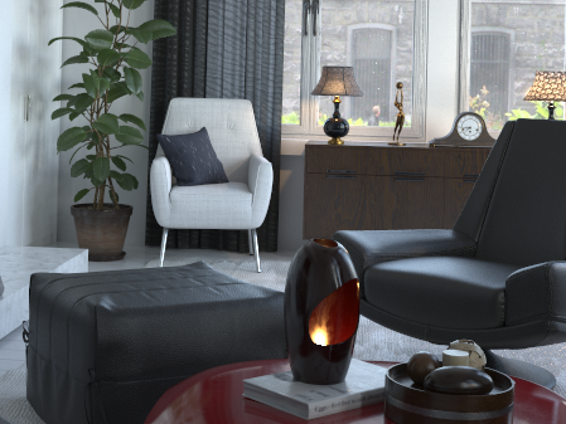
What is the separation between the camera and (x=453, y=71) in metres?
6.00

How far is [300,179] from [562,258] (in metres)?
2.62

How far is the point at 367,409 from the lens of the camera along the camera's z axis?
222 centimetres

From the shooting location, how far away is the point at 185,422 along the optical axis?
7.09ft

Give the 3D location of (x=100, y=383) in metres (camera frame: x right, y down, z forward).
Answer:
(-0.44, 0.41, 2.79)

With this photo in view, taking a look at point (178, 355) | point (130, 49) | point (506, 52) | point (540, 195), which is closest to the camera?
point (178, 355)

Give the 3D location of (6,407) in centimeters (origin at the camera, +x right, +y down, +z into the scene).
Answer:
(-76, 53, 316)

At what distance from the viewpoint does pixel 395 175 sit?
5.98m

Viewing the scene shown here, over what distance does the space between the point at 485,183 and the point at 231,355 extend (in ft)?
4.52

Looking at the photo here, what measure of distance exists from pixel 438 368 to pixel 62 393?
1.14 m

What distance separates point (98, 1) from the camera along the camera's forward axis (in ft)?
18.7

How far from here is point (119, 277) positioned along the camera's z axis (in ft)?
10.3

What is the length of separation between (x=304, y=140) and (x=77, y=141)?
1.28 metres

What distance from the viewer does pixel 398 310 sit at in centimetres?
347

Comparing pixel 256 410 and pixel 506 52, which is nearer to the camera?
pixel 256 410

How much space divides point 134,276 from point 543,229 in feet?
4.60

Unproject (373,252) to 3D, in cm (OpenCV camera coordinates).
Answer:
(29, 12, 360)

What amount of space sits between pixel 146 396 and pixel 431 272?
1013 mm

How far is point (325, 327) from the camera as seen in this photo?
2376 mm

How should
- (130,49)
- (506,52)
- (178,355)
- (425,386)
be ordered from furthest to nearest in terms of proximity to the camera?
(506,52) > (130,49) > (178,355) > (425,386)

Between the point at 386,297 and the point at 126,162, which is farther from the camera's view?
the point at 126,162

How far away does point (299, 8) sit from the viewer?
6049 mm

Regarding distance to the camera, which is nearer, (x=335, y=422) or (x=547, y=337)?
(x=335, y=422)
